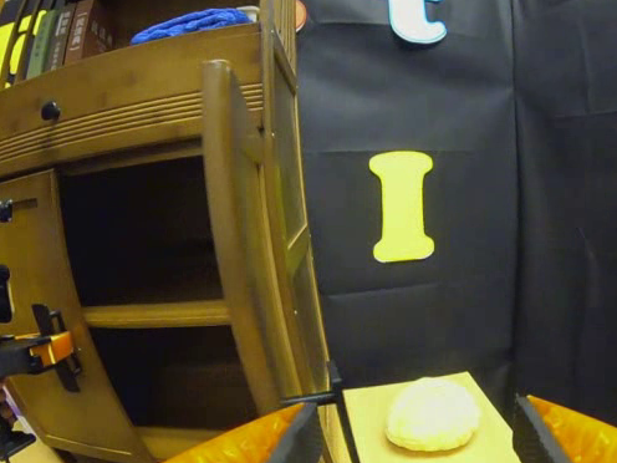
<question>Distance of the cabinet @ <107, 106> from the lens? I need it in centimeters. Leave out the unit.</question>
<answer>14.2</answer>
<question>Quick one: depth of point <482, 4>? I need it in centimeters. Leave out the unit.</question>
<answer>33.0</answer>
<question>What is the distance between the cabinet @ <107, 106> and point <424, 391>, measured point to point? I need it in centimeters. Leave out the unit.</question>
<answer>27.7</answer>
